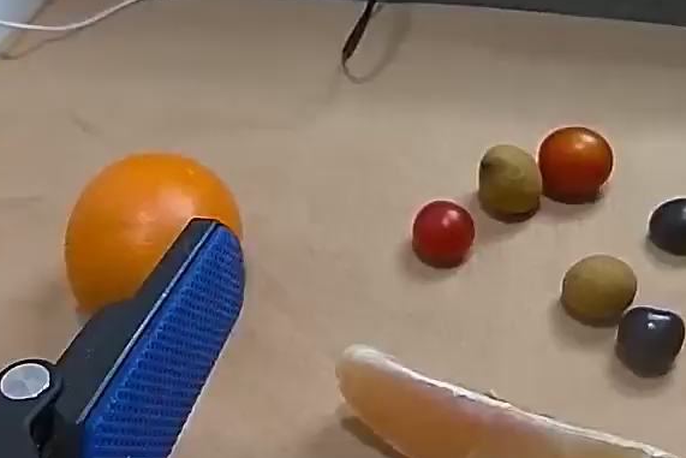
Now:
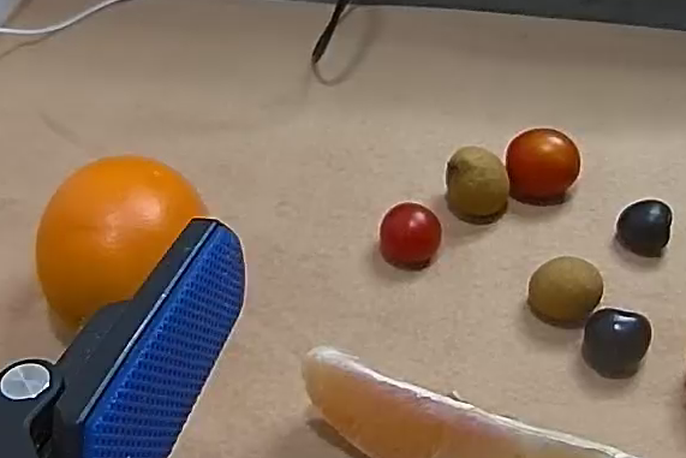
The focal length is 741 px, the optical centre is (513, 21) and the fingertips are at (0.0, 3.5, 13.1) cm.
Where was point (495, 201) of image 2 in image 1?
[528, 199]
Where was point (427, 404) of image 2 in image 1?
[464, 403]
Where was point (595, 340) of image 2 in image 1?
[628, 339]
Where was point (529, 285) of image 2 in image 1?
[562, 283]
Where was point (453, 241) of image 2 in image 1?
[485, 239]
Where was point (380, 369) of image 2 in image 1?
[417, 368]
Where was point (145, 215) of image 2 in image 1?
[178, 213]
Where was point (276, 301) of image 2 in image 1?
[309, 301]
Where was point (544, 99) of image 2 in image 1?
[577, 97]
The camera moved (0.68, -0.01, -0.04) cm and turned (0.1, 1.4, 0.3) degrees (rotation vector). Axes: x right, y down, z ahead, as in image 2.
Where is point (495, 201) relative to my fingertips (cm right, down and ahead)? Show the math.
Same point in image 1: (528, 199)
Lens distortion: small
With the camera's turn undone = (528, 199) rotated by (-0.1, -1.4, -0.3) degrees = (511, 200)
Shift in x = 511 - 495 = 16 px
Pixels from centre = 511 - 513 = -2 px
Depth = (focal length * move right - pixels from centre * move ahead) / shift = (741 * 0.68 - (-2) * (-0.04)) / 16 = (503.88 - 0.08) / 16 = 503.8 / 16 = 31.5 cm
Right of the camera ≈ -0.8 cm
Down from the camera ≈ 7.8 cm
From the fingertips = (right, down, depth) - fingertips = (-0.8, 7.8, 31.5) - (0.0, 3.5, 13.1) = (-0.8, 4.3, 18.4) cm
Between the fingers? no
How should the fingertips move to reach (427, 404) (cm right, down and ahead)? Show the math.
Same point in image 1: (464, 403)
Lens distortion: too large to triangulate
Depth by eye ≈ 19.5 cm
Right of the camera ≈ -2.5 cm
Down from the camera ≈ 11.2 cm
From the fingertips = (right, down, depth) - fingertips = (-2.5, 11.2, 19.5) - (0.0, 3.5, 13.1) = (-2.5, 7.7, 6.4) cm
Between the fingers? no
